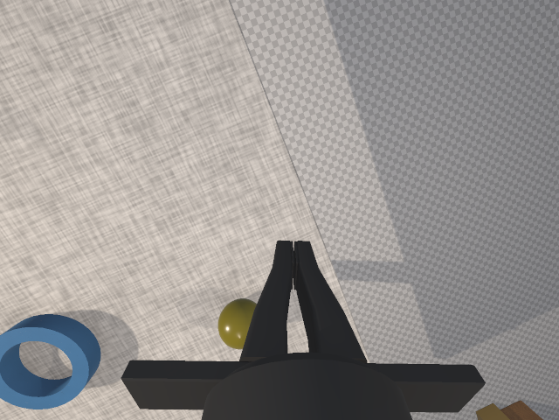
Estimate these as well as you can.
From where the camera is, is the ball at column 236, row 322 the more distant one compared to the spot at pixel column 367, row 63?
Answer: no
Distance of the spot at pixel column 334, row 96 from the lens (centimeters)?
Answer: 109.4 centimeters
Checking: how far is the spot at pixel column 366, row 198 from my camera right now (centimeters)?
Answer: 120.5 centimeters
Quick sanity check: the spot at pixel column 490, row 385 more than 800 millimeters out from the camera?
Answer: yes
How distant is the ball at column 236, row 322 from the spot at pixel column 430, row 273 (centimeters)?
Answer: 139.9 centimeters
